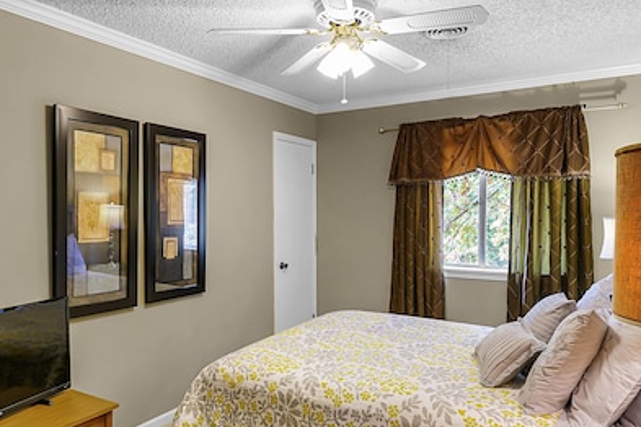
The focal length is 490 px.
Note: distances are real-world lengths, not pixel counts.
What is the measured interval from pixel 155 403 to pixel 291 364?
132 cm

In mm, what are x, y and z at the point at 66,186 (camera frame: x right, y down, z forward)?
(-1396, -149, 2654)

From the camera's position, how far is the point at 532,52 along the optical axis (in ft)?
11.0

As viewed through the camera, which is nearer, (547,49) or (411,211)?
(547,49)

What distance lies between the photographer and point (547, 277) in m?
3.92

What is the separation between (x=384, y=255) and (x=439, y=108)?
1423 mm

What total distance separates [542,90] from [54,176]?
3583 millimetres

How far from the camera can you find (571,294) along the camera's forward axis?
3.78 meters

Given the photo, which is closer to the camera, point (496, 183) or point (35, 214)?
point (35, 214)

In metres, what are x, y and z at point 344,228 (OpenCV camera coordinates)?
(0.23, 0.15, 4.86)

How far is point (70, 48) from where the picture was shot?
2.72 meters

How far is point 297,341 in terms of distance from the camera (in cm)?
290

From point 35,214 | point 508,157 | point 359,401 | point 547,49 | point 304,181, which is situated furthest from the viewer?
point 304,181

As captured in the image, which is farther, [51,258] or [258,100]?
[258,100]

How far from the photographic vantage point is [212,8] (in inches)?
101

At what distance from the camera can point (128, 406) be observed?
308 cm

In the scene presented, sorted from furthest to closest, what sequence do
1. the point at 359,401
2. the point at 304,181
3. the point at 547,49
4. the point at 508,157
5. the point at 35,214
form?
the point at 304,181 > the point at 508,157 > the point at 547,49 > the point at 35,214 > the point at 359,401

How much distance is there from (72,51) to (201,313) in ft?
6.42

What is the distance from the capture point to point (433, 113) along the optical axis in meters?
4.46

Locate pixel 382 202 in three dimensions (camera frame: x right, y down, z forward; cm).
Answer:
(57, -10, 467)

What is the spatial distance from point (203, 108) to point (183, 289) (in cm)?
132

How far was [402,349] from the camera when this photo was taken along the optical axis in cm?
279

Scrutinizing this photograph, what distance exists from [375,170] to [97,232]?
8.73 ft
